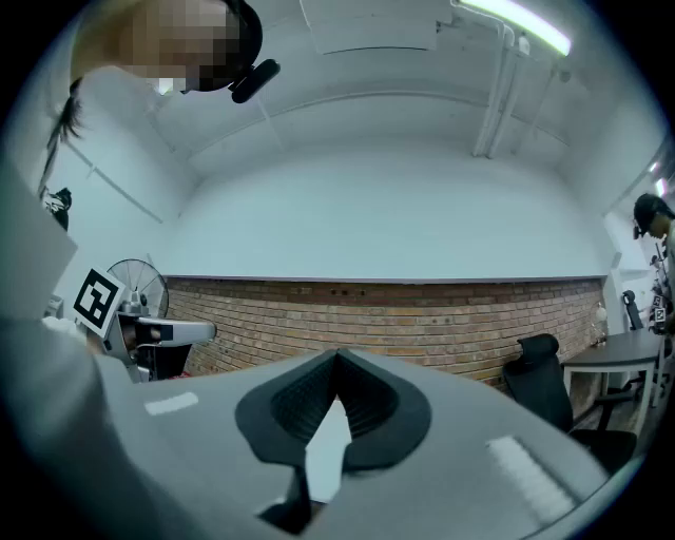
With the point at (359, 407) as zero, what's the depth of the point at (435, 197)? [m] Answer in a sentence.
I'd say 0.99 m.
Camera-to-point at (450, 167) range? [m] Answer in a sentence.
The point at (450, 167) sits about 1.17 m away.
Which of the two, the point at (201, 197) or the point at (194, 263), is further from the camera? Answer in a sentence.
It would be the point at (201, 197).
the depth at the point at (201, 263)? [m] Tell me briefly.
Maybe 1.29 m.
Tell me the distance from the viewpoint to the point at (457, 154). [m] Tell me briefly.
Roughly 1.23 m.
